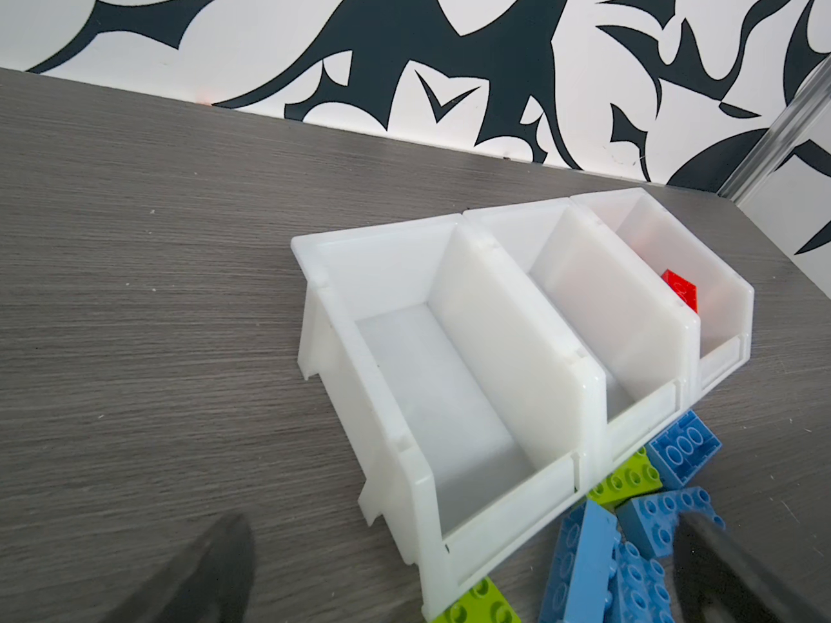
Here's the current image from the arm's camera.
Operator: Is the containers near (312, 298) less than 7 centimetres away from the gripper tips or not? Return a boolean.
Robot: False
